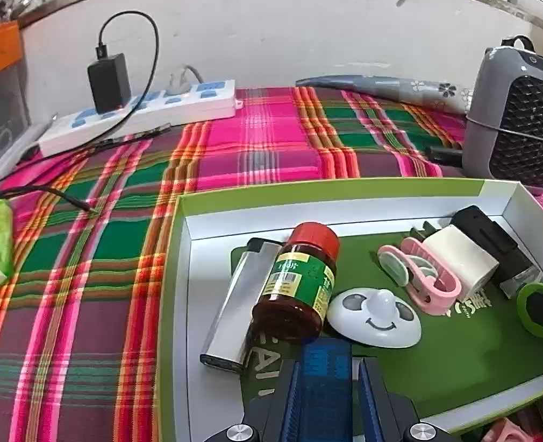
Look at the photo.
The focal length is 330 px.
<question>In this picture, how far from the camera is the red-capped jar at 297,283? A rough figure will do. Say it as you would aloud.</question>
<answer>Fourteen centimetres</answer>
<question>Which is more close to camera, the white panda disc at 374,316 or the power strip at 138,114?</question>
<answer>The white panda disc</answer>
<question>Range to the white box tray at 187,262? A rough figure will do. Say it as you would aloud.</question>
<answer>Nineteen centimetres</answer>
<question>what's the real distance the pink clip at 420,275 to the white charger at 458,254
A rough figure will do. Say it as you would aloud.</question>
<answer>Three centimetres</answer>
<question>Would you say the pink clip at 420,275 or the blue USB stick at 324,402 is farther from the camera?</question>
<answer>The pink clip</answer>
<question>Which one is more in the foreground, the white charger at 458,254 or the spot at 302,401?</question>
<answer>The spot at 302,401</answer>
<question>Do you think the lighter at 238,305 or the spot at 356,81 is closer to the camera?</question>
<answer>The lighter at 238,305</answer>
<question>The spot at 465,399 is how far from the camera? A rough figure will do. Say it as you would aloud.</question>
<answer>Twelve centimetres</answer>
